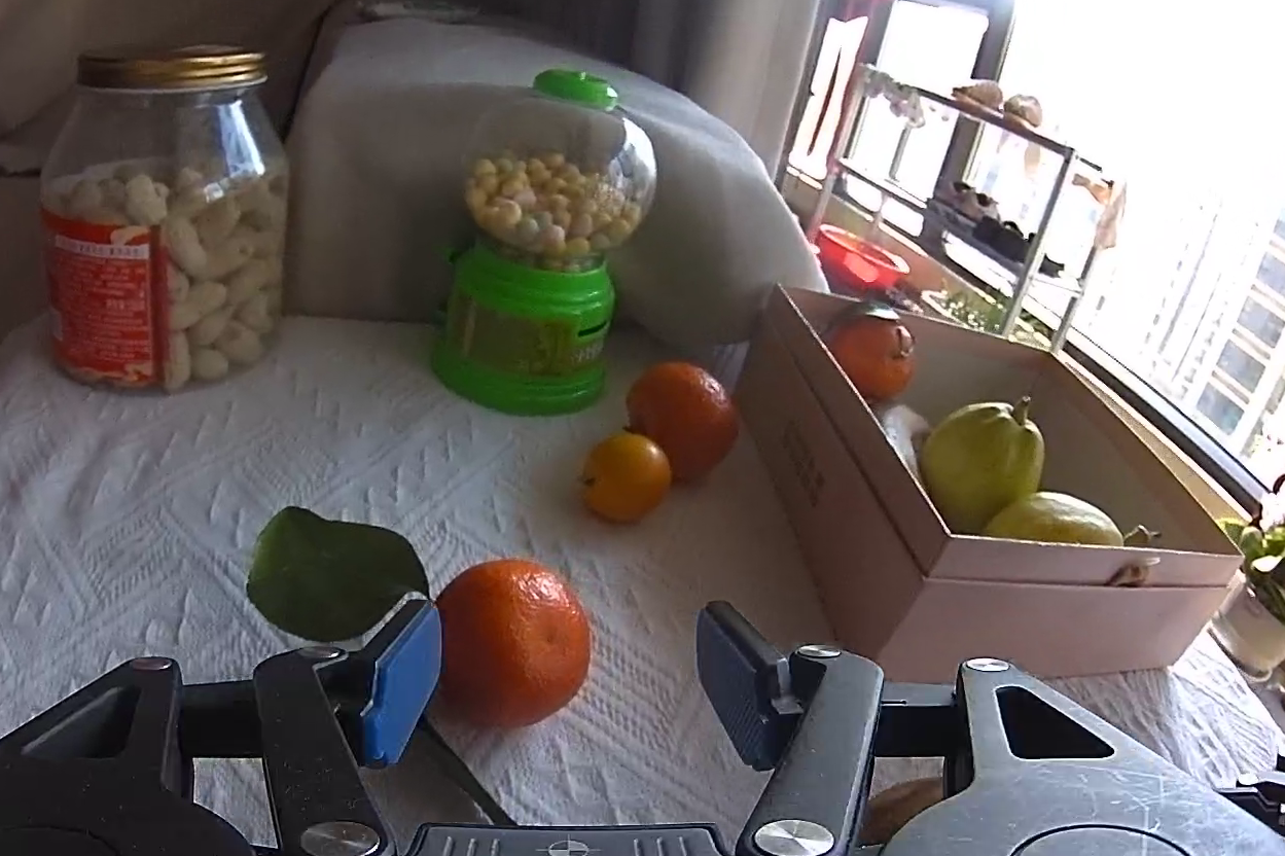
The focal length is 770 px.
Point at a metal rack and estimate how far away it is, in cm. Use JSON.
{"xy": [1028, 274], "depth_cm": 169.1}
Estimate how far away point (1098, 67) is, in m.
1.755
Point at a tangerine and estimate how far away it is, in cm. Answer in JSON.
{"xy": [513, 627], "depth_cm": 18.6}
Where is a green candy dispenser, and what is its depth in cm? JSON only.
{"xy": [560, 172], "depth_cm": 31.3}
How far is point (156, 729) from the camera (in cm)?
7.3
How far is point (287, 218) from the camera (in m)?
0.347
